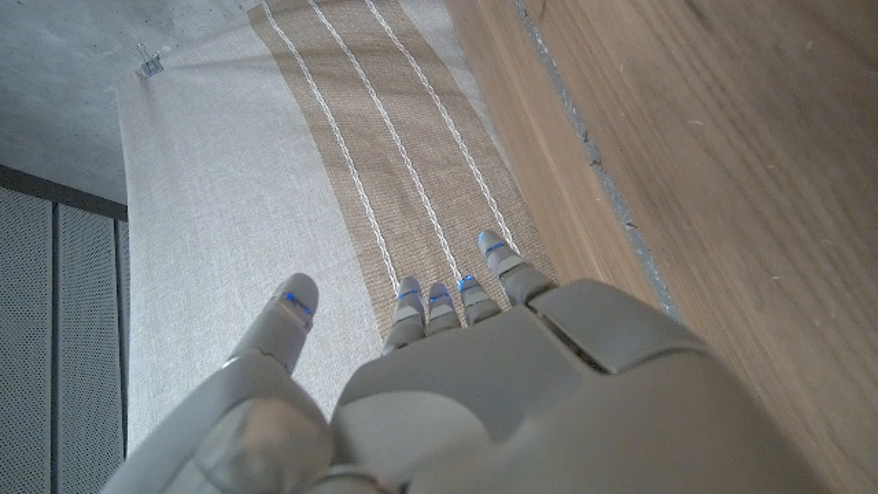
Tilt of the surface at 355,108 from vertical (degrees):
3 degrees
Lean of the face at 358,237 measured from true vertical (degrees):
0 degrees
